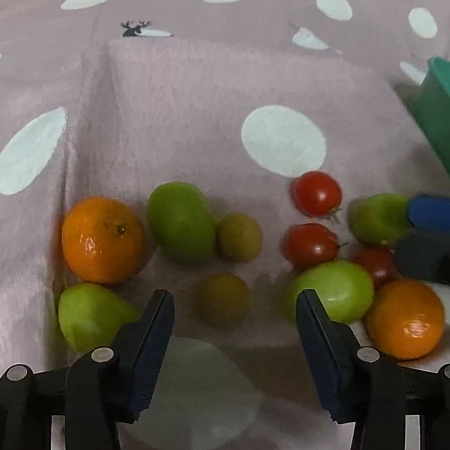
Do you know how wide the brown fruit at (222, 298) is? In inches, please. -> 1.1
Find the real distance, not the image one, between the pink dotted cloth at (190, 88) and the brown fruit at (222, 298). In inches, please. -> 6.8
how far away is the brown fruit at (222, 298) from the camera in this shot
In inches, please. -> 5.6
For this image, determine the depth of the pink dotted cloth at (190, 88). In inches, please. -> 9.1
